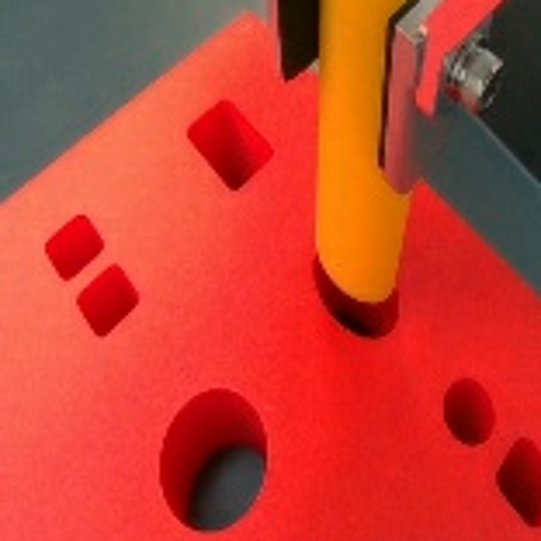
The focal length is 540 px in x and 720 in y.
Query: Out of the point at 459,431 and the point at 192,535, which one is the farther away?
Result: point at 459,431
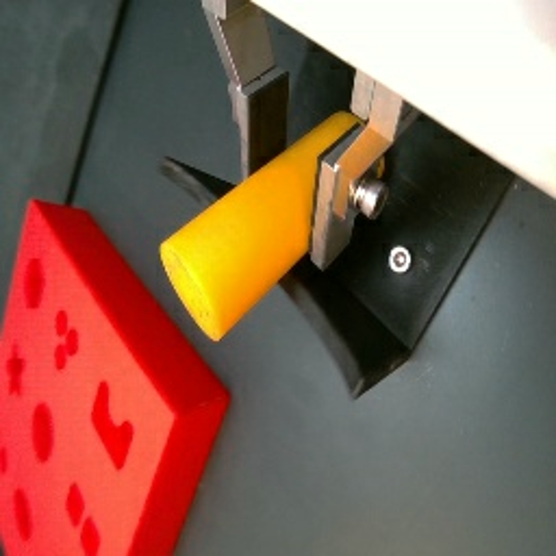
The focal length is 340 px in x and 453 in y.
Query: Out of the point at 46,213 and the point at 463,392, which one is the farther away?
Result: point at 46,213
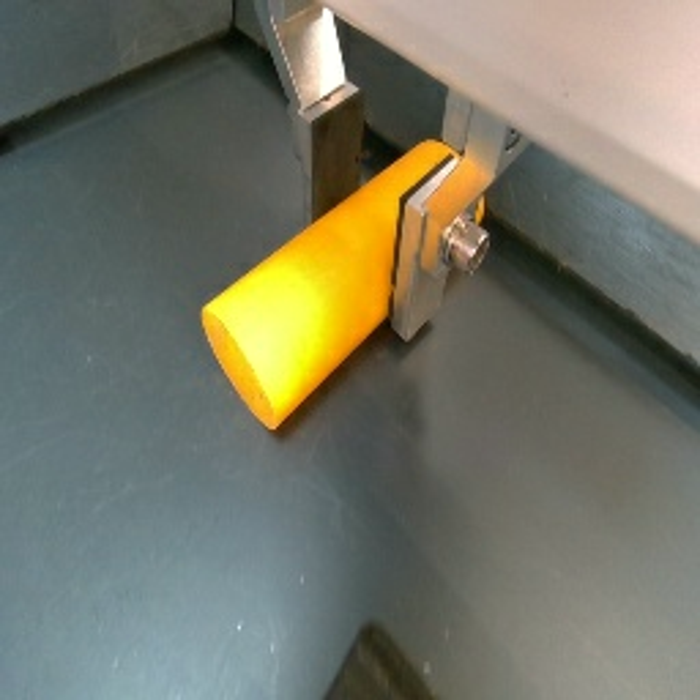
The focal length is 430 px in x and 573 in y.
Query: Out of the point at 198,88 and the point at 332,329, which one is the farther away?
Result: point at 198,88
